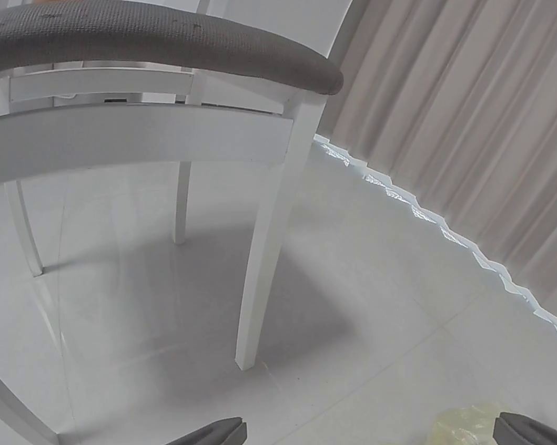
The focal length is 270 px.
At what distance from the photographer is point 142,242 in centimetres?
67.0

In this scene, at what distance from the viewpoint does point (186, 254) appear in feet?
2.182

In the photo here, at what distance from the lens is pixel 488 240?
1.048 m

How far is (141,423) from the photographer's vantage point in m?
0.325

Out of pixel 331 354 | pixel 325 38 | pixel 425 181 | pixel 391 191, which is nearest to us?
pixel 331 354

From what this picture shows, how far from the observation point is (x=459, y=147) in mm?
1151

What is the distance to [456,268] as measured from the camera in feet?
3.026

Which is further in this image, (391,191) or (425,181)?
(391,191)

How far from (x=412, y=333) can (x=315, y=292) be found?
10.31 inches

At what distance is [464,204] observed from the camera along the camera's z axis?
114.1 cm

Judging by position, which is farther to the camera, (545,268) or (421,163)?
(421,163)

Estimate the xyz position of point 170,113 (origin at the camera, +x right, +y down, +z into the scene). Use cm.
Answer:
(-7.5, -7.4, 18.7)

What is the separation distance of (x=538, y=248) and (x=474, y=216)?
0.350 m

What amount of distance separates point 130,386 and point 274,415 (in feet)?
0.768

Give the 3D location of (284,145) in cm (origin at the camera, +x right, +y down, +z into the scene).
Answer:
(0.3, -6.9, 25.2)

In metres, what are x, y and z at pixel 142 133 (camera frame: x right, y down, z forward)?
(-0.093, -0.061, 0.186)

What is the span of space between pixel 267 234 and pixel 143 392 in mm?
322

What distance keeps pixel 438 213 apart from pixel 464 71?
2.529 ft

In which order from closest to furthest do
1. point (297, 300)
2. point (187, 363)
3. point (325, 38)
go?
point (187, 363)
point (297, 300)
point (325, 38)

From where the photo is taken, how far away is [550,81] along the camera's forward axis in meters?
0.765

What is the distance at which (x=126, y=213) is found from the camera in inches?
29.97

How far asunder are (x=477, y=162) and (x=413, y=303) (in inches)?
35.93

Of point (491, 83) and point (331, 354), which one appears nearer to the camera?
point (331, 354)
